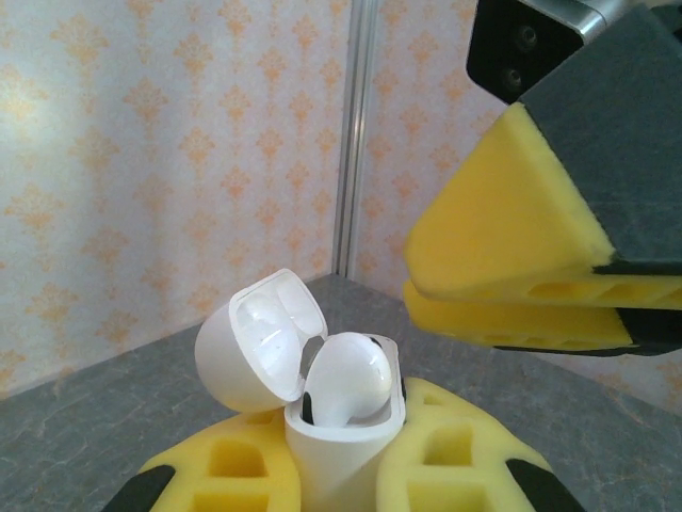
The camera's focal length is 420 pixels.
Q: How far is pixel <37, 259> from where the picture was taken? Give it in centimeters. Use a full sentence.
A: From the lens, pixel <37, 259> is about 50.2 cm away.
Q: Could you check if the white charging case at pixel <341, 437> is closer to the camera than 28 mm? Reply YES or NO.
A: NO
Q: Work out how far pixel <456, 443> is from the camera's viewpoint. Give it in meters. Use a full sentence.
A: Pixel <456, 443> lies at roughly 0.071 m from the camera.
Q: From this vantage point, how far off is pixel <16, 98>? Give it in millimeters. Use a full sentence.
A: The camera is separated from pixel <16, 98> by 447 mm.
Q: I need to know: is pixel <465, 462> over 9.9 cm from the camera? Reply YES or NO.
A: NO
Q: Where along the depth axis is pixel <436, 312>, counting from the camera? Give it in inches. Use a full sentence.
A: The camera sees pixel <436, 312> at a depth of 4.8 in.
